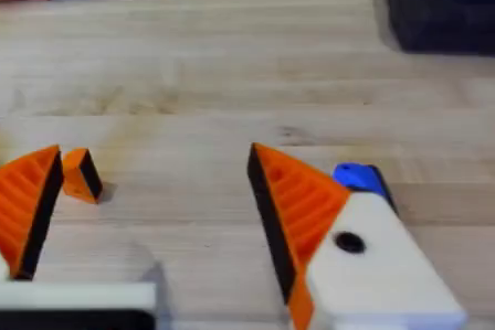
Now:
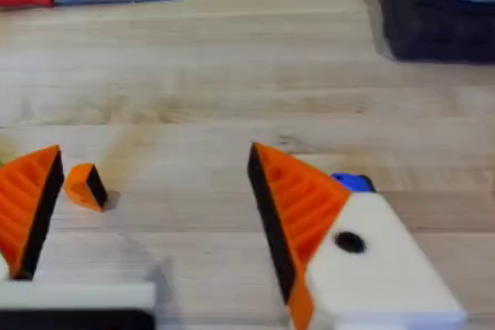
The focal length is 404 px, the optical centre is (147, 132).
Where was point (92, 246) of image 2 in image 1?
[85, 240]
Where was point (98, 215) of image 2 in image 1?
[93, 207]
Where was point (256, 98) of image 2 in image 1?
[258, 89]
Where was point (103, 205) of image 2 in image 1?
[98, 197]
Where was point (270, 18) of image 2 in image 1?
[272, 10]
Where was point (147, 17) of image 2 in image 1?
[146, 8]
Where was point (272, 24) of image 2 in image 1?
[274, 16]
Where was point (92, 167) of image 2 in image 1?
[86, 156]
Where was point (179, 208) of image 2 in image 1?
[178, 200]
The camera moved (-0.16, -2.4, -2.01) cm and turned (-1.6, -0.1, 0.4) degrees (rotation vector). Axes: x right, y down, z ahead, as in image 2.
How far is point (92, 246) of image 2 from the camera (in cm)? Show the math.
Same point in image 1: (85, 240)
Lens distortion: small
Without the rotation = (85, 240) rotated by (1.6, 0.1, -0.4) degrees = (87, 228)
Shift in y = 228 - 246 = -18 px
Pixels from centre = 228 - 132 = 96 px
Depth = (focal length · move down - pixels from centre · move ahead) / shift = (404 · (-2.4) - 96 · (-2.01)) / (-18) = (-969.6 - (-192.96)) / (-18) = -776.64 / (-18) = 43.1 cm
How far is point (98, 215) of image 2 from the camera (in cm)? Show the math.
Same point in image 1: (93, 207)
Lens distortion: small
Without the rotation = (93, 207) rotated by (1.6, 0.1, -0.4) degrees = (94, 196)
Shift in y = 196 - 215 = -19 px
Pixels from centre = 196 - 132 = 64 px
Depth = (focal length · move down - pixels from centre · move ahead) / shift = (404 · (-2.4) - 64 · (-2.01)) / (-19) = (-969.6 - (-128.64)) / (-19) = -840.96 / (-19) = 44.3 cm
